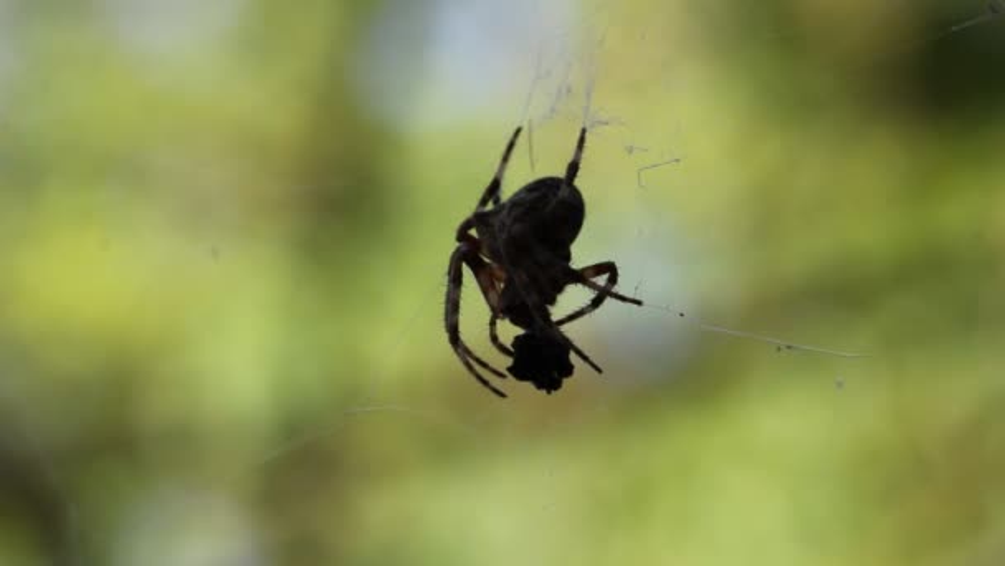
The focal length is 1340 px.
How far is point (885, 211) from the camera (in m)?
0.170
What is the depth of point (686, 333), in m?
0.175
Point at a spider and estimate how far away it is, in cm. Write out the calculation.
Position in the image: (528, 273)
Edge pixels: (504, 396), (518, 128)
Apparent span = √((518 - 504)² + (396 - 128)²) = 268 px
Real span ≈ 2.5 cm
Distance = focal length × real span / apparent span = 1340 × 2.5 / 268 = 12.5 cm
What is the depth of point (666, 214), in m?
0.173
